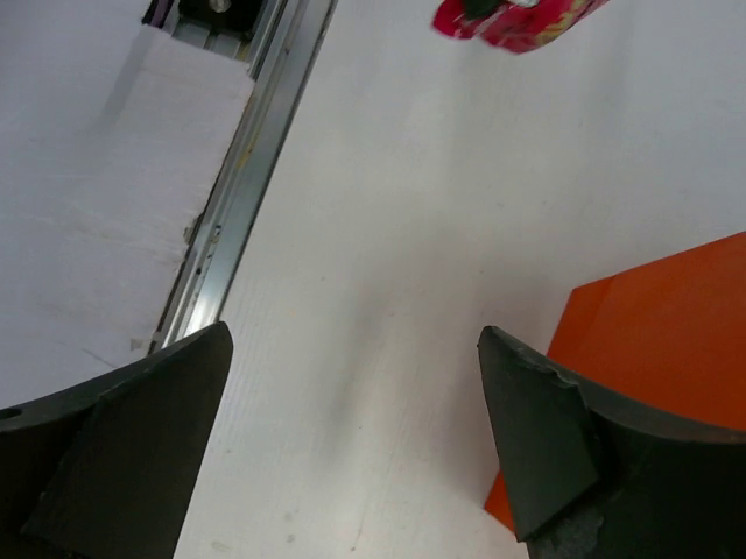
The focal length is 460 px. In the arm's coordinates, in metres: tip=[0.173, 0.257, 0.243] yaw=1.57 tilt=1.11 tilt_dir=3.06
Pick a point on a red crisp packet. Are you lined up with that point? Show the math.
Red crisp packet: at (521, 26)
Going straight down, the gripper lands at: (322, 367)
Gap right in the image ≈ 0.084 m
Gap up in the image ≈ 0.158 m
Image right, in the arm's axes = (cos(yaw), sin(yaw)) = (cos(1.57), sin(1.57)) = (0.001, 1.000)
Image up, in the arm's axes = (-sin(yaw), cos(yaw)) = (-1.000, 0.001)
Move = gap right × image right + gap up × image up = 0.084 × (0.001, 1.000) + 0.158 × (-1.000, 0.001) = (-0.158, 0.084) m
Target = tip + move = (0.173, 0.257) + (-0.158, 0.084) = (0.015, 0.341) m
Length of the move = √((-0.158)² + 0.084²) = 0.179 m
Lined up (within 0.02 m)? 0.179 ≥ 0.02, so no
